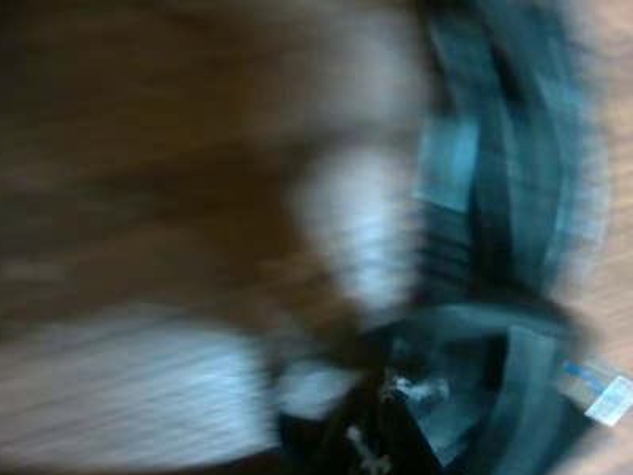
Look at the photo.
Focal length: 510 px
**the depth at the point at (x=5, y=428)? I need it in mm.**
98 mm

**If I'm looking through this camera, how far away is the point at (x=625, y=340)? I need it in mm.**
115 mm

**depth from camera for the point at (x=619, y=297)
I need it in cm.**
10.9 cm

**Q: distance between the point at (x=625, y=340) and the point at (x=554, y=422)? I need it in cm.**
2.7 cm

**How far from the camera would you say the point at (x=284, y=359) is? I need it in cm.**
10.1 cm

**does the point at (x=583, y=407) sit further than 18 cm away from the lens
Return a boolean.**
false

